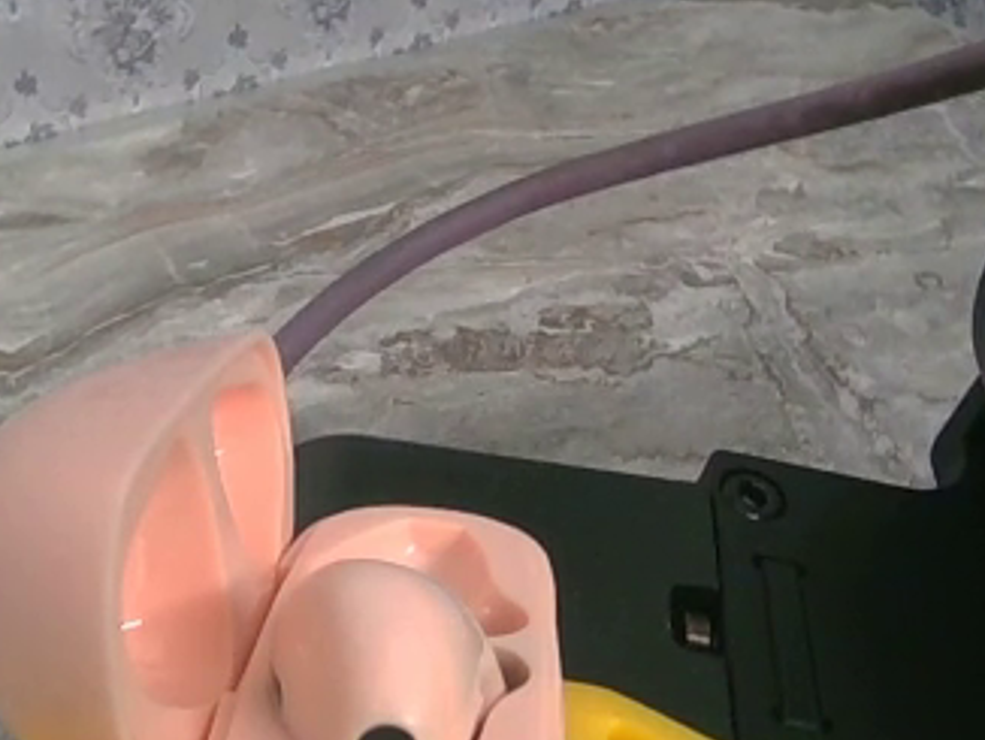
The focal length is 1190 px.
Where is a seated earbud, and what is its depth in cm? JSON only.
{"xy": [385, 662], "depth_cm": 6.4}
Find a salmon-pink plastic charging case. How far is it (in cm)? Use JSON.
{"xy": [164, 647], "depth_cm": 6.9}
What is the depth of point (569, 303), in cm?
50.7
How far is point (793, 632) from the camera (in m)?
0.123
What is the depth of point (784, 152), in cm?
60.9
